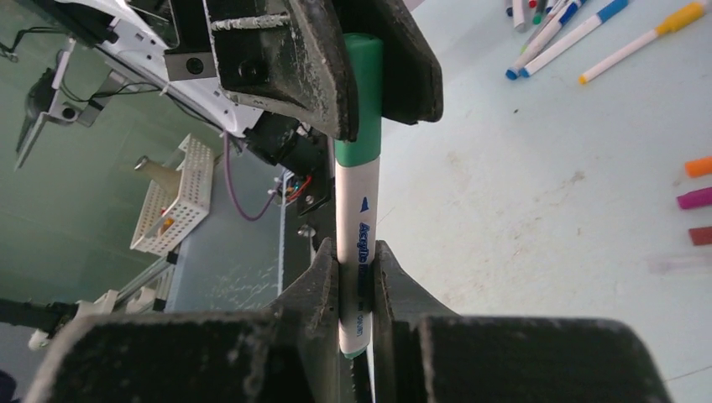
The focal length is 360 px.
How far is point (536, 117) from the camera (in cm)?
39.4
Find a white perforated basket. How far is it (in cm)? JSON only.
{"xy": [186, 209], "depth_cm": 83.9}
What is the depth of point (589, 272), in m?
0.292
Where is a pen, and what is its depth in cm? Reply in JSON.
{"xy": [569, 42], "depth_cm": 40.4}
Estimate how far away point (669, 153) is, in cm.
29.4
